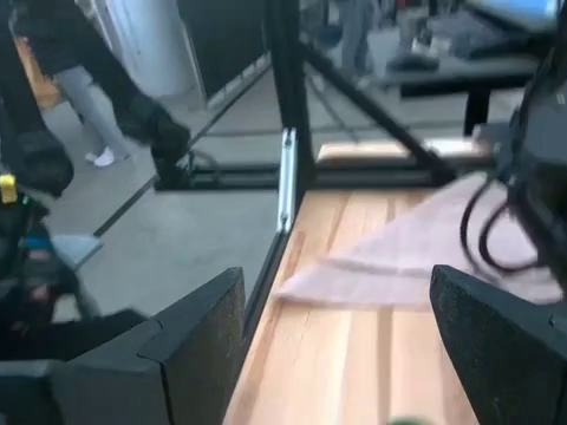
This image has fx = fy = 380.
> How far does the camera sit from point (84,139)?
342.7 cm from the camera.
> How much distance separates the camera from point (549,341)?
6.1 cm.
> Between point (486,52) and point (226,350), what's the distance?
The distance is about 101.0 cm.
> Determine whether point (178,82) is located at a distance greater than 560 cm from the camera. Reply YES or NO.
NO
